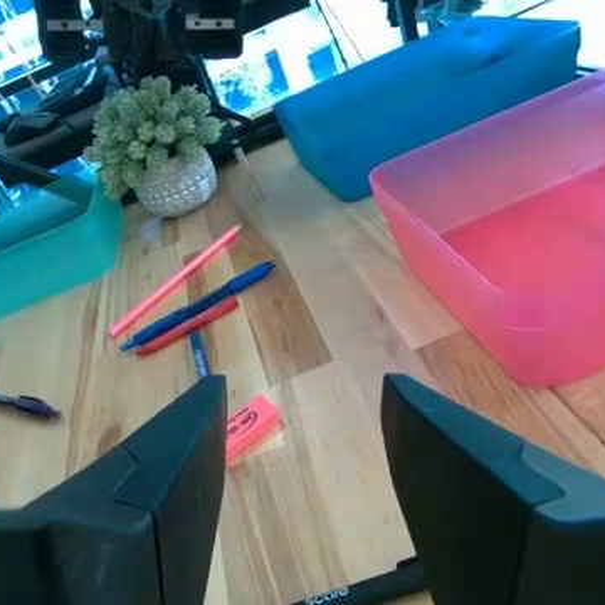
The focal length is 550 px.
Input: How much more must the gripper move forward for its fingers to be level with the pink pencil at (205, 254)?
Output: 40 cm.
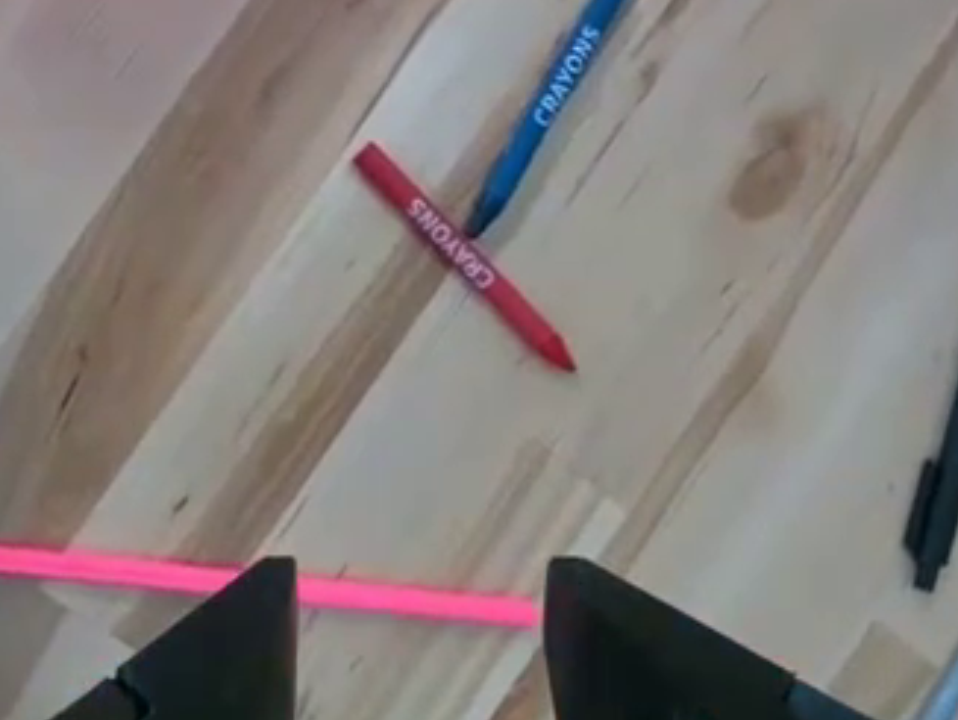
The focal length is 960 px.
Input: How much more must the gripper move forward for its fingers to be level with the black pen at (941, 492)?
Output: 19 cm.
